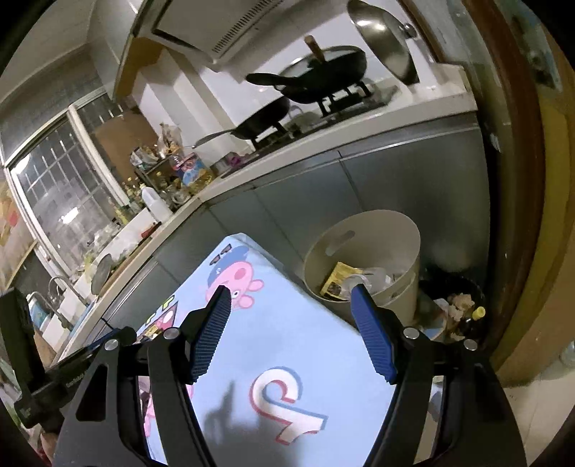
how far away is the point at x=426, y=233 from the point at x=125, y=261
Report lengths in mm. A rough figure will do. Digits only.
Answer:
1210
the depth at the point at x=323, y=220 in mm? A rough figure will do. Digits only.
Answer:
723
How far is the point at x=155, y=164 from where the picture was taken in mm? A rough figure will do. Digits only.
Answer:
1183
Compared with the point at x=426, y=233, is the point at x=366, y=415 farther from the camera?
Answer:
No.
